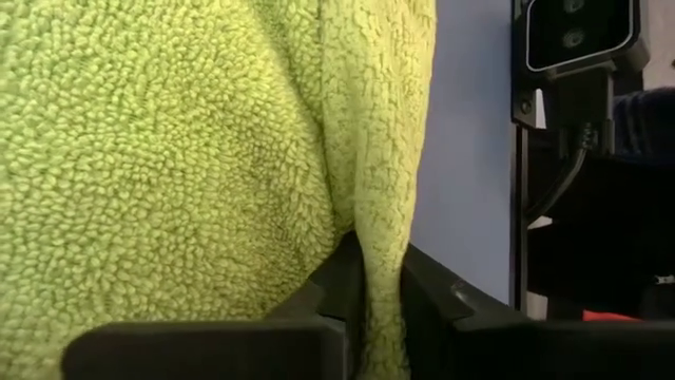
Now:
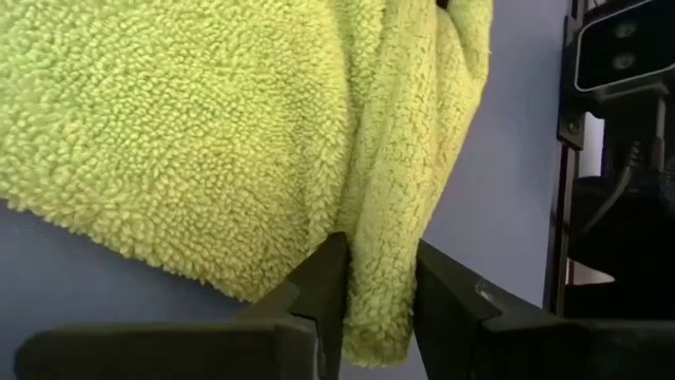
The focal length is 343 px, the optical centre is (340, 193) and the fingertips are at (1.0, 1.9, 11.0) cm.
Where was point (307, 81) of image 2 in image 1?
[253, 102]
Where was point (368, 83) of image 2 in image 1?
[317, 80]
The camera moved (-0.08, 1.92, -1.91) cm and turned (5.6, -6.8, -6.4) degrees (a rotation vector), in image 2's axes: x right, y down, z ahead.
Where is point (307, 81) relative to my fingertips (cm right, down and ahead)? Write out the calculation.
Match in image 1: (253, 102)
Lens distortion: small
Without the rotation = (253, 102) rotated by (-5.6, 6.8, 6.4) degrees = (305, 132)
Parallax in y = 132 − 81 = 51 px
Pixels from centre = 132 − 193 = -61 px
Depth = (focal length × move down − pixels from centre × move ahead) ÷ parallax = (343 × 1.92 − (-61) × (-1.91)) ÷ 51 = (658.56 − 116.51) ÷ 51 = 542.05 ÷ 51 = 10.6 cm
Right of the camera = (x − centre x) × depth ÷ focal length = (307 − 340) × 10.6 ÷ 343 = -1.0 cm
Down from the camera = (y − centre y) × depth ÷ focal length = (81 − 193) × 10.6 ÷ 343 = -3.5 cm
Offset = (right, down, depth) − fingertips = (-1.0, -3.5, 10.6) − (1.0, 1.9, 11.0) = (-2.0, -5.4, -0.4) cm
Would the fingertips close on that exact spot? no
